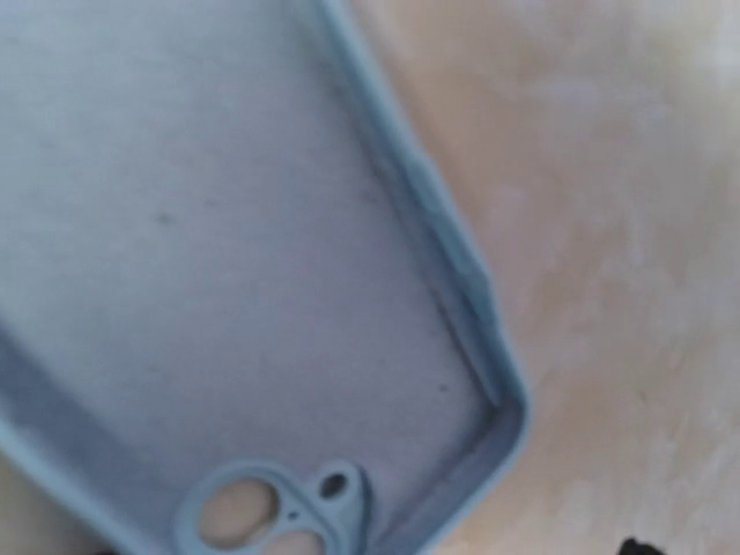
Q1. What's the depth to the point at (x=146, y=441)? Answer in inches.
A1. 3.7 in.

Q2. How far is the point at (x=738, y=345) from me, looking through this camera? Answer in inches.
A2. 7.7 in.

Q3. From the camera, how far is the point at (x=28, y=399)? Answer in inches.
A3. 3.3 in.

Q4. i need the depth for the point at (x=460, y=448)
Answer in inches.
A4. 5.1 in.

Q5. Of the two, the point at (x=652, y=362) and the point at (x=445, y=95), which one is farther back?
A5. The point at (x=652, y=362).

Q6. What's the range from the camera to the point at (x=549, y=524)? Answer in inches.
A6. 6.1 in.

